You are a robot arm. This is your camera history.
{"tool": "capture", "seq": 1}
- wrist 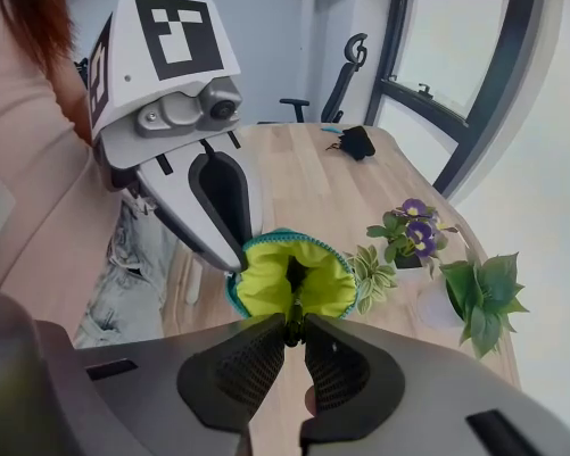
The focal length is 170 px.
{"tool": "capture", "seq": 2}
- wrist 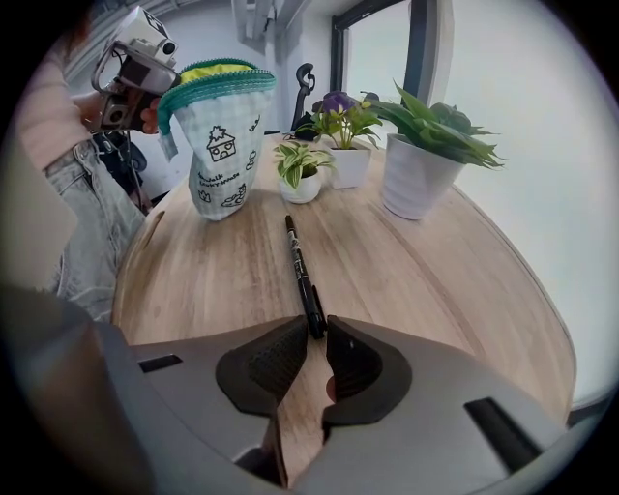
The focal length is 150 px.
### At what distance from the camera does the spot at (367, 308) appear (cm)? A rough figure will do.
11 centimeters

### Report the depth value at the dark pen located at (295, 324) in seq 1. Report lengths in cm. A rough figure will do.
11 centimeters

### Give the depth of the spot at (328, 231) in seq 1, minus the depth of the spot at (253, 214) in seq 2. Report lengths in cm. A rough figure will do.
16 centimeters

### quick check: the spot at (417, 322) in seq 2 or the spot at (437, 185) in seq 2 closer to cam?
the spot at (417, 322) in seq 2

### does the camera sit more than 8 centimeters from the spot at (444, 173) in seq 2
yes

